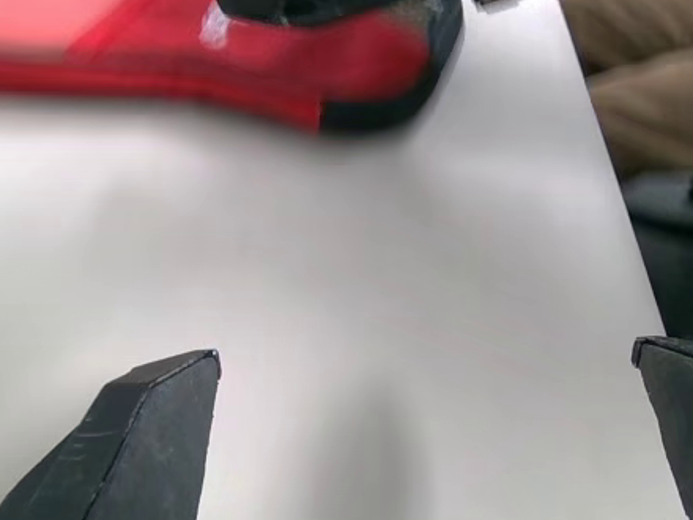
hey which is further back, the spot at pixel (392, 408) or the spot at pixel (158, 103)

It would be the spot at pixel (158, 103).

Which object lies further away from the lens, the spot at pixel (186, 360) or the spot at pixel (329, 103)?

The spot at pixel (329, 103) is the farther one.

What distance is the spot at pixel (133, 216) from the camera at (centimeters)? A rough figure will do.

19 centimeters, roughly.

